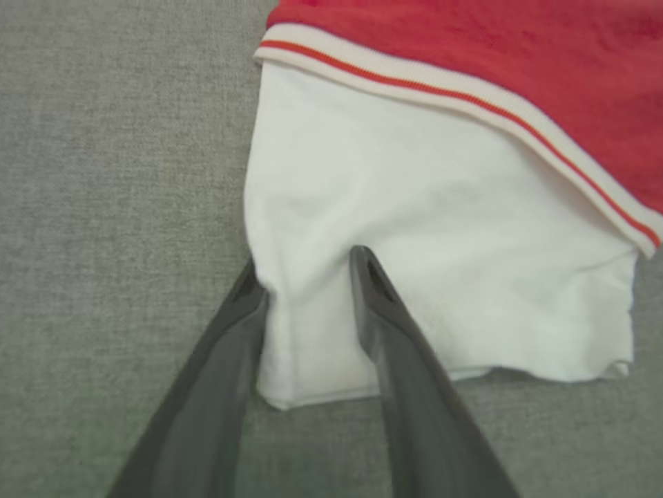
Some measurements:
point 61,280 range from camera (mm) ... 79
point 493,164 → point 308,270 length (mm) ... 73
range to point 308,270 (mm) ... 97
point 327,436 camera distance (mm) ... 84
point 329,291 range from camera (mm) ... 99
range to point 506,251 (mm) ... 112
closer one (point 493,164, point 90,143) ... point 90,143
